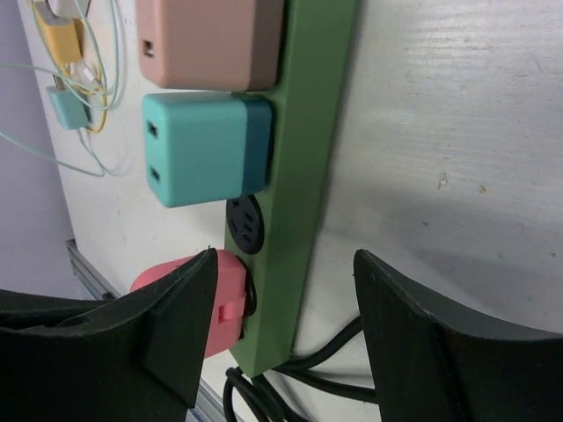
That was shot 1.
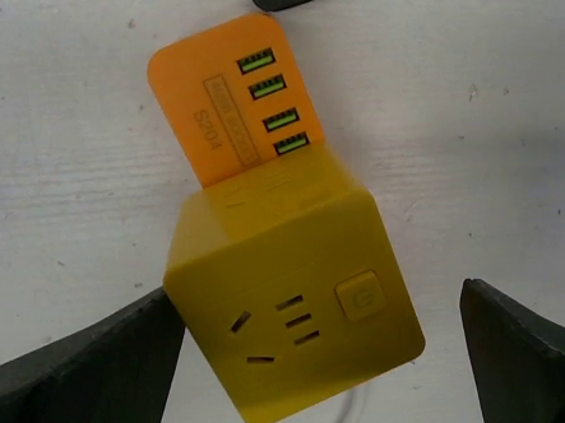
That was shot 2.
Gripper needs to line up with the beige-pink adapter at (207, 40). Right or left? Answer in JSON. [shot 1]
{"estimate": "left"}
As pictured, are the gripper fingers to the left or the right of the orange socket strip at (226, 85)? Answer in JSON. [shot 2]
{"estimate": "right"}
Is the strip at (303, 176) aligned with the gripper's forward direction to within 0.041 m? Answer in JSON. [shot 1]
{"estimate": true}
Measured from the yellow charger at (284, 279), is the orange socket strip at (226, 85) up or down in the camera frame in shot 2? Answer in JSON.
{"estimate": "up"}
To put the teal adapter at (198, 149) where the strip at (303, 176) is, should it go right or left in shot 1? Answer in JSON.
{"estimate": "right"}
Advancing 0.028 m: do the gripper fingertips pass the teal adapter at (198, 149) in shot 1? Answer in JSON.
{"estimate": true}
